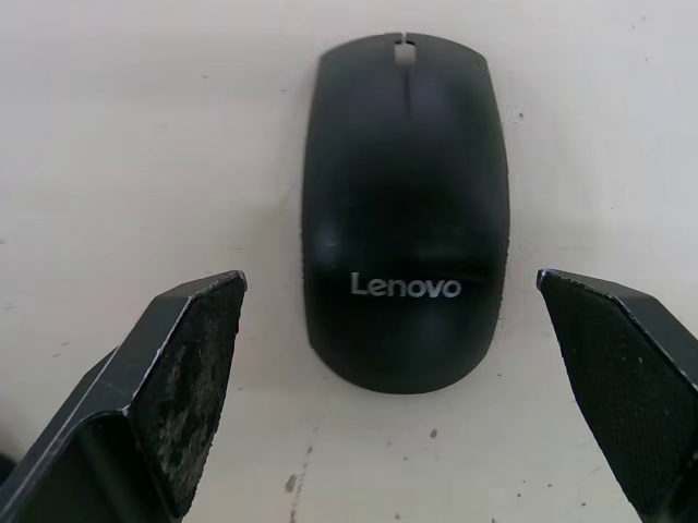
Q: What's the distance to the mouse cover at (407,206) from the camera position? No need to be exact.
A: 4 inches.
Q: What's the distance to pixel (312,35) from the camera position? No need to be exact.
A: 6 inches.
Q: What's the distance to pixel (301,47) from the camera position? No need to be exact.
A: 6 inches.
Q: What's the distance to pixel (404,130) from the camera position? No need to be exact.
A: 5 inches.
